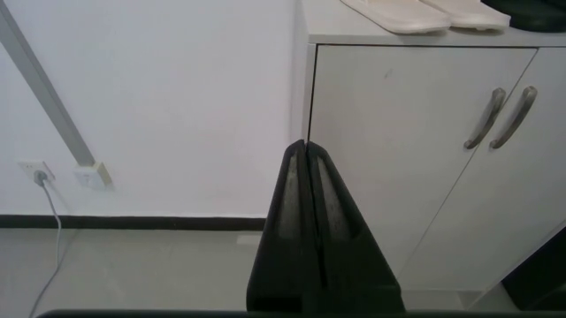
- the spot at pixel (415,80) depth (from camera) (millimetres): 346
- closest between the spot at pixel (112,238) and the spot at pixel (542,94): spot at pixel (542,94)
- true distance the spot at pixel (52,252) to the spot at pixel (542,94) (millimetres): 1283
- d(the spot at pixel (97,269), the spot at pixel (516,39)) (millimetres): 1129
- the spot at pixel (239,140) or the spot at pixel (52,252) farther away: spot at pixel (52,252)
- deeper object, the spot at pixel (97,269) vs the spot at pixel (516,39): spot at pixel (97,269)
